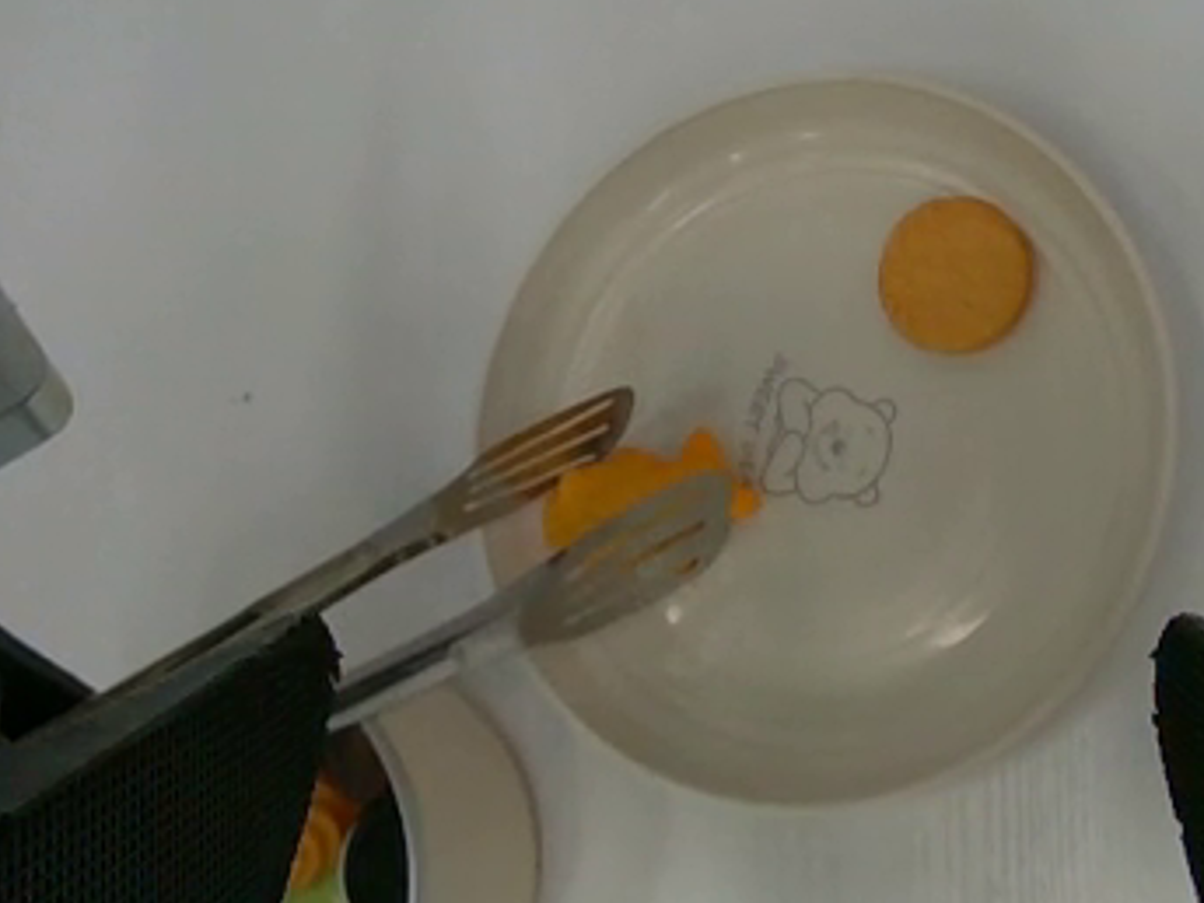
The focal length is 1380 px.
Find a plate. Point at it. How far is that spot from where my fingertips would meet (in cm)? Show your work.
Where the fingertips would meet: pixel (731, 632), depth ~ 14.9 cm
Plate: pixel (932, 575), depth ~ 36.4 cm
Ahead = object depth - fingertip depth = 36.4 - 14.9 = 21.5 cm
Right of the fingertips ~ 4.8 cm
Down from the fingertips ~ 1.4 cm
Straight-line distance = sqrt(ahead**2 + right**2 + down**2) = sqrt(21.5**2 + 4.8**2 + 1.4**2) = 22.1 cm
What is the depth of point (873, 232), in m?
0.385
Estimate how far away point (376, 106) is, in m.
0.471
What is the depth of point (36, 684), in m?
0.293
